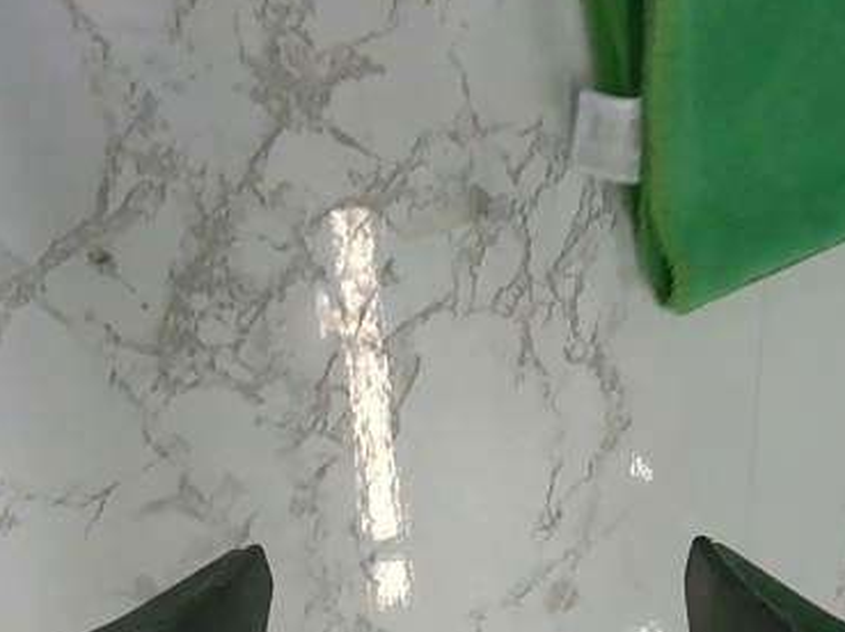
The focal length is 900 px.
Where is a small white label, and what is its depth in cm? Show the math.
Location: (610, 122)
Edges: (606, 95), (606, 179)
Span in pixels = 179 - 95 = 84 px
True span ~ 2.3 cm
Distance = focal length * true span / span in pixels = 900 * 2.3 / 84 = 24.6 cm
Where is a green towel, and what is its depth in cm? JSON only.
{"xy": [839, 60], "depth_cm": 25.7}
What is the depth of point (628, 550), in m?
0.31
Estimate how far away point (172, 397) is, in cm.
23.1
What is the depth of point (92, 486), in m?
0.23
